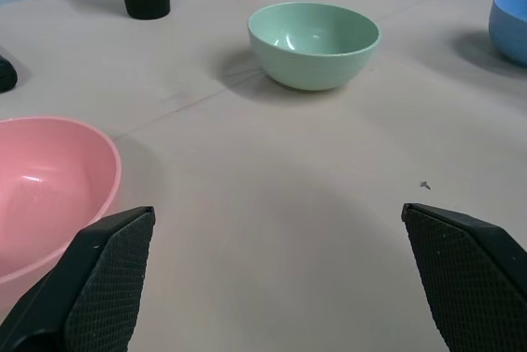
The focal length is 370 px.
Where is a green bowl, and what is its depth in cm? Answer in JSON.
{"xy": [311, 46], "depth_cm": 42.4}
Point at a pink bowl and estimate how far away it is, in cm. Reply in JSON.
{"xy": [31, 180], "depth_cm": 27.4}
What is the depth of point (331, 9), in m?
0.41
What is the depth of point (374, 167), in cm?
30.3
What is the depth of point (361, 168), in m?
0.30
